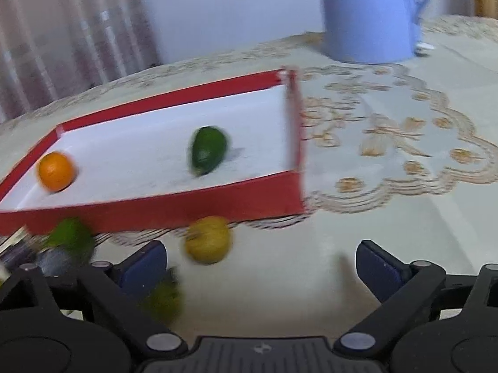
If someone wrote a minus sign in front of their answer for the length of the blue kettle minus the length of the small orange at pixel (x=56, y=169), did they err? Answer: Yes
Imagine a barrier running down the right edge of the frame. Which would be nearer to it sideways, the small orange at pixel (x=56, y=169) or the blue kettle? Answer: The blue kettle
For someone standing across from the camera and looking straight back at it, is the blue kettle to the left or right of the dark green oval fruit at pixel (x=209, y=145)? Answer: Left
Turn this photo 90° to the right: does the small orange at pixel (x=56, y=169) end up below or above the dark green oval fruit at pixel (x=209, y=145)? Answer: Above
If a sorter got both items wrong, which would it have put in the 'large' bin: the dark green oval fruit at pixel (x=209, y=145) or the blue kettle? Answer: The dark green oval fruit
After mirroring the image top-to-bottom, which would appear higher, the blue kettle or the dark green oval fruit at pixel (x=209, y=145)? Answer: The dark green oval fruit
